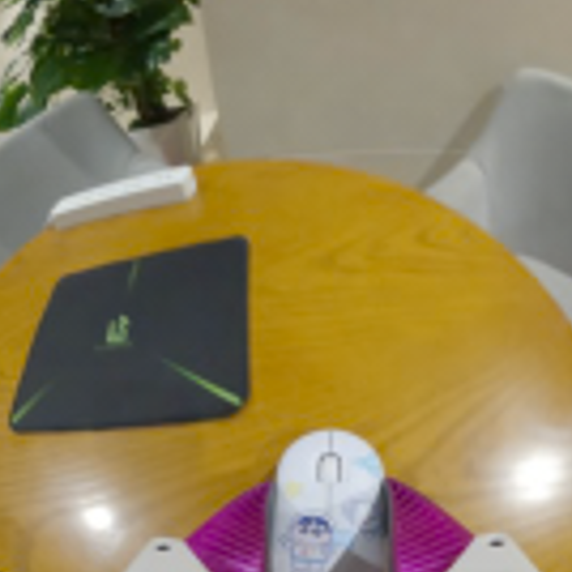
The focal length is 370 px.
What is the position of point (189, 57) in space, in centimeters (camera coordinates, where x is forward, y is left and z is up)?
(295.9, 97.0, 220.1)

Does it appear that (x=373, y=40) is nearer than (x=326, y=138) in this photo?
Yes

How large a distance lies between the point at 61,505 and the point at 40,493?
0.03m

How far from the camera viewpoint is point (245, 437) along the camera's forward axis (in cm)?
23.4

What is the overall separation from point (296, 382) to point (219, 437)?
67mm

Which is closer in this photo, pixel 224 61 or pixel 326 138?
pixel 224 61

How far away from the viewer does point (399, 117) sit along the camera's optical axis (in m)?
0.85

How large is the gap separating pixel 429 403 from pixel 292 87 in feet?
2.62

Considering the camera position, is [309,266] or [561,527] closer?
[561,527]

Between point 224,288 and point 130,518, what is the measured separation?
21.0cm

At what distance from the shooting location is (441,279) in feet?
1.03

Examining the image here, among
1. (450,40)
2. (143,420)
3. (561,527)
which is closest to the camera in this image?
(561,527)

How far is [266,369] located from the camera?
0.27 meters

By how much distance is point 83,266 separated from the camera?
1.351 feet

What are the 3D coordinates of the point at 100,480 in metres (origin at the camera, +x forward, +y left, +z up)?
(0.222, 0.142, -0.134)

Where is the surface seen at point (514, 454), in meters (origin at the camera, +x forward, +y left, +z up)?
(0.192, -0.148, -0.106)

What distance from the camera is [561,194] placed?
0.68 meters

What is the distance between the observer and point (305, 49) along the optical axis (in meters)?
0.73

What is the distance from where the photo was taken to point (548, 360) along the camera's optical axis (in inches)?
9.34

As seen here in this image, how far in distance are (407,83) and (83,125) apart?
0.91 meters

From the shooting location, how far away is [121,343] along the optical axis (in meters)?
0.31

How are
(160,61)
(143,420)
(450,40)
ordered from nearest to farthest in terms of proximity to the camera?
(143,420) < (450,40) < (160,61)

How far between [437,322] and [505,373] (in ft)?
0.23
